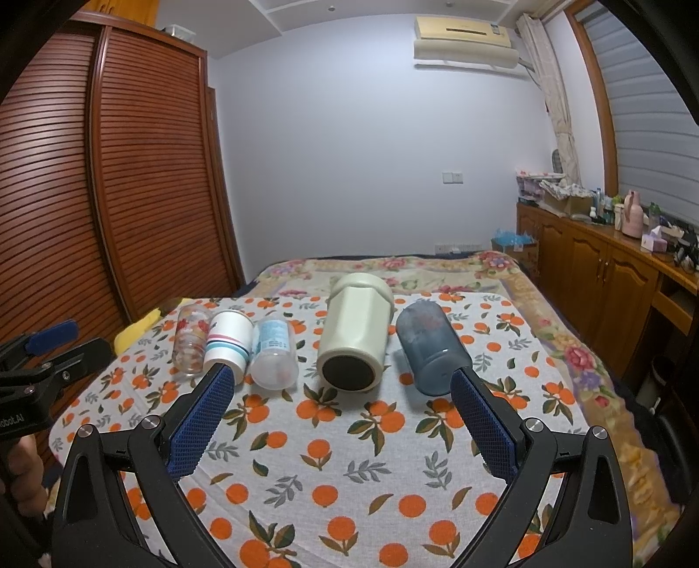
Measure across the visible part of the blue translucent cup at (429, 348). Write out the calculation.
True size: about 5.9 cm
Endpoints: (407, 362), (456, 333)
Size in pixels = sqrt((456 - 407)^2 + (362 - 333)^2) = 57 px
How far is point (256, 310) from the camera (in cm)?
48.6
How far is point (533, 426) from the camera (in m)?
0.061
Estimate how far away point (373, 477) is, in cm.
18.2
